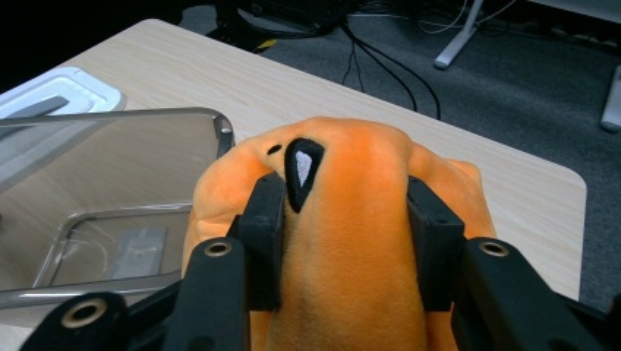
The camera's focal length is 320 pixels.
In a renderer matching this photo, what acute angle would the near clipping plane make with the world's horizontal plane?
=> 37 deg.
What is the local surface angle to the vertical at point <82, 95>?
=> 89 deg.
